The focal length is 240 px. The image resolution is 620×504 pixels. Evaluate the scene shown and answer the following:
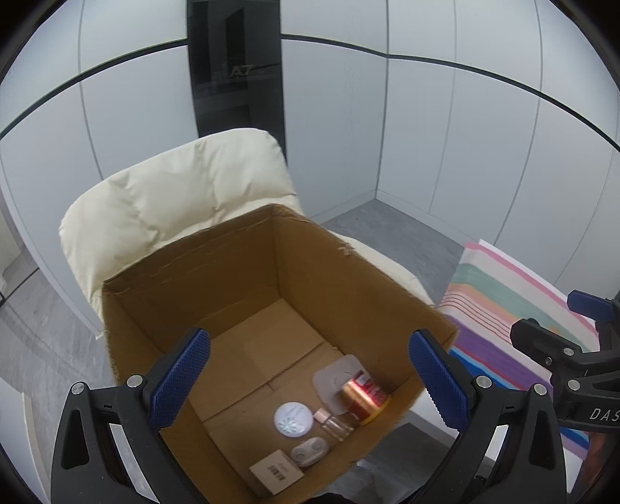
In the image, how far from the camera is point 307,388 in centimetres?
34.4

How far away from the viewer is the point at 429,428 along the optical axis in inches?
10.24

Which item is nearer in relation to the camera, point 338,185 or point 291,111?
point 291,111

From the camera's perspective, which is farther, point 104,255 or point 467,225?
point 467,225

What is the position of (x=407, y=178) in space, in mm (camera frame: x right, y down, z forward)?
(634, -531, 1374)

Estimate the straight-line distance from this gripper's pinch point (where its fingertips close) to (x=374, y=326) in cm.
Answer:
18.4

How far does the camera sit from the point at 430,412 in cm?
26.8

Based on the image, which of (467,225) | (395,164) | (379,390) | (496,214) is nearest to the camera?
(379,390)

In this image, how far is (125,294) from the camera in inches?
9.64

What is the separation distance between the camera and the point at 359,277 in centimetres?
27.2

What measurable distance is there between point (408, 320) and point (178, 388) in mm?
226

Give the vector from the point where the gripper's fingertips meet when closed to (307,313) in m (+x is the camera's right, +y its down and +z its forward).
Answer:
(-0.001, 0.060, 0.296)

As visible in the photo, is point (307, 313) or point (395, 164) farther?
point (395, 164)

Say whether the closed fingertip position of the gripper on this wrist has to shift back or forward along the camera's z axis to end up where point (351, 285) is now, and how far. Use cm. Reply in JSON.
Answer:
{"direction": "forward", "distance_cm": 16.0}

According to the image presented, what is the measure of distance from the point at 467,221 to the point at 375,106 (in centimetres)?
87.0

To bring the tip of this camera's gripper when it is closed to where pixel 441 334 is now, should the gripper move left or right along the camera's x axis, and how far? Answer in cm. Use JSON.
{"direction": "right", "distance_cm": 13.1}

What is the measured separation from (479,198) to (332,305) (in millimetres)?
1213

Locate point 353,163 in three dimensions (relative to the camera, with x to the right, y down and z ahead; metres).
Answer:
(0.271, -0.586, 1.316)

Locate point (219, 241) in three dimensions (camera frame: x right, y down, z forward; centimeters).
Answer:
(-12.6, -2.9, 32.2)

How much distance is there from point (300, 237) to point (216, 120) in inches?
27.21

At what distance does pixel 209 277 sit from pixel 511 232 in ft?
4.62

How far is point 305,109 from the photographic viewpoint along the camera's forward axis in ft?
3.00

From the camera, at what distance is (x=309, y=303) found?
1.320ft

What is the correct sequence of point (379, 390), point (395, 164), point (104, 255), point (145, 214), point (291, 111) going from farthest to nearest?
point (395, 164) → point (291, 111) → point (145, 214) → point (104, 255) → point (379, 390)

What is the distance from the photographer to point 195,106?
24.66 inches

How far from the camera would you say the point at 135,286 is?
0.832 feet

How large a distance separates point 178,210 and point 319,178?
3.022 feet
